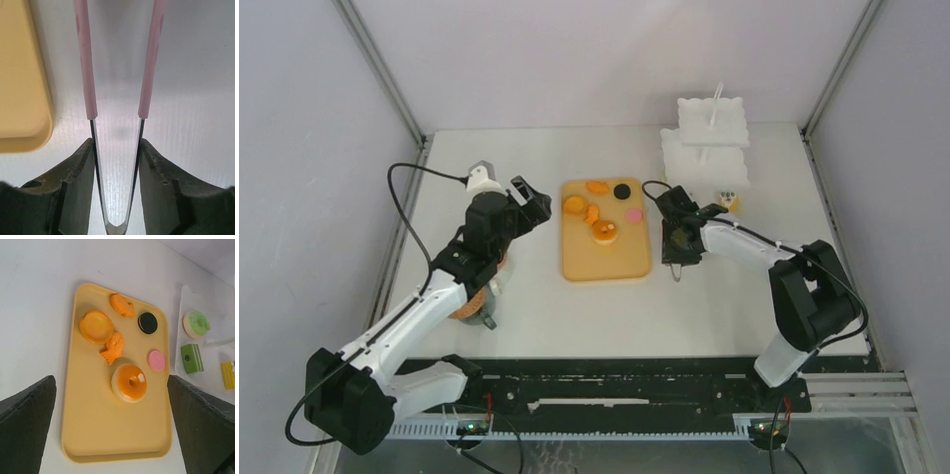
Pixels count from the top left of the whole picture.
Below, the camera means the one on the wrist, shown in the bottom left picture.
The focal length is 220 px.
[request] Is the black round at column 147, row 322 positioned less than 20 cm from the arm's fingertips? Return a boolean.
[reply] false
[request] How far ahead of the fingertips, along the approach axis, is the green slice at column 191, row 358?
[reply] Still 22 cm.
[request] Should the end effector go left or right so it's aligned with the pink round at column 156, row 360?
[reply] My answer: right.
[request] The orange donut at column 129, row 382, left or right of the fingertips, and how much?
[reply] Should be 3 cm to the right.
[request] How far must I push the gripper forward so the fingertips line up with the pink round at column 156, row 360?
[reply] The pink round at column 156, row 360: 20 cm.
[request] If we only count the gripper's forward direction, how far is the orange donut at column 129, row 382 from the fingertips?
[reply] 12 cm in the pointing direction.
